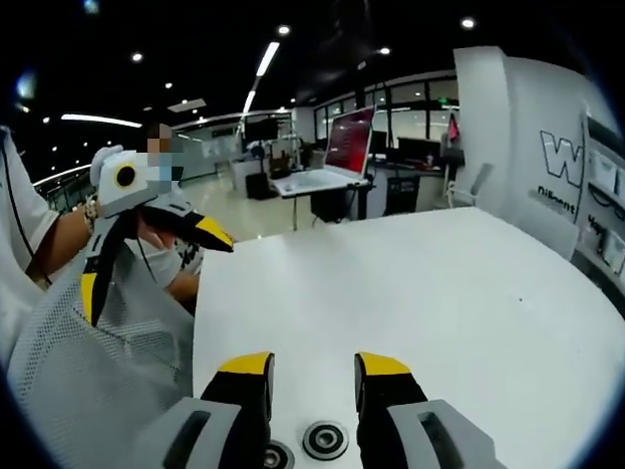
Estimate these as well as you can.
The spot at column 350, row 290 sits 34.4 cm from the camera.
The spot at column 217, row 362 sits 21.6 cm from the camera.
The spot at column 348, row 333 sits 26.3 cm from the camera.
